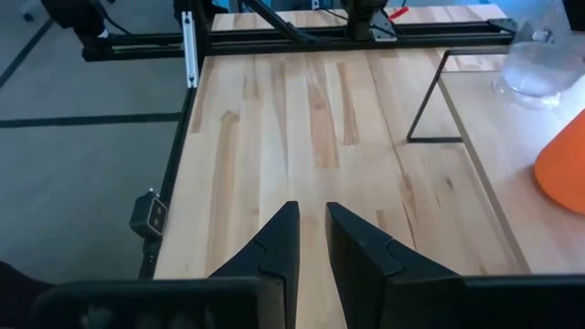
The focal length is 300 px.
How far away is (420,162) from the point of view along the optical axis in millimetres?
500

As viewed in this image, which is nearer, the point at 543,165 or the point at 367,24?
the point at 543,165

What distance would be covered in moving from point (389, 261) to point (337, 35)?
722 mm

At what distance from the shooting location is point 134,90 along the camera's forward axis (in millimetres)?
1965

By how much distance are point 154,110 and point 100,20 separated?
128.9 cm

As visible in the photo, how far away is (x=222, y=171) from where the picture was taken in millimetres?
502

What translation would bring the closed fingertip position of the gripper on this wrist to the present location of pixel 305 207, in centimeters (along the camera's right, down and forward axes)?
(1.2, 4.8, 34.9)

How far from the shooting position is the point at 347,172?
49.3 cm

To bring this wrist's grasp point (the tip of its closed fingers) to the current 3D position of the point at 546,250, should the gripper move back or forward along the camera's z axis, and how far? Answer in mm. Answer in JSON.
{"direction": "forward", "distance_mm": 153}

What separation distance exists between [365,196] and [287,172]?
13.1cm

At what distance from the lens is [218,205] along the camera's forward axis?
0.465 metres

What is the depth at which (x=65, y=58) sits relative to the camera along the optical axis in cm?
219.6

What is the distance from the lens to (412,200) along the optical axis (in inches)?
18.07

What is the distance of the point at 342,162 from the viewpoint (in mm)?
505

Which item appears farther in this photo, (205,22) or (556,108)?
(205,22)

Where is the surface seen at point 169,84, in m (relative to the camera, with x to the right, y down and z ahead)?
(-0.812, -0.535, 1.981)

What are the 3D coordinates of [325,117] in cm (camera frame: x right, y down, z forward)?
(6.6, -9.0, 56.6)

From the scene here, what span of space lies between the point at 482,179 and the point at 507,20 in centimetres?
64.1

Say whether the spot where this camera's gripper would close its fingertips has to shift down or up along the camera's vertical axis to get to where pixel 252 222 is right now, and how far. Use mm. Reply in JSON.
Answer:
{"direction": "down", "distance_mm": 68}

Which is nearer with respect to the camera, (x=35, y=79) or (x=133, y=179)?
(x=133, y=179)

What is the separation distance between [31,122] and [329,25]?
2.029 meters

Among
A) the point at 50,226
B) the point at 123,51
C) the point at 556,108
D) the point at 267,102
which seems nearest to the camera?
the point at 556,108

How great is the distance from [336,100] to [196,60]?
30.7 cm

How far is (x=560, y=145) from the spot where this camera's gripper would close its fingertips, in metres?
0.288

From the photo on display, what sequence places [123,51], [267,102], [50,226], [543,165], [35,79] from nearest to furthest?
[543,165] → [267,102] → [123,51] → [50,226] → [35,79]

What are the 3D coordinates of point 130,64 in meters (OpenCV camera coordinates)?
(-1.159, -0.722, 2.126)

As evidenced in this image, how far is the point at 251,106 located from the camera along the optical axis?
0.589 m
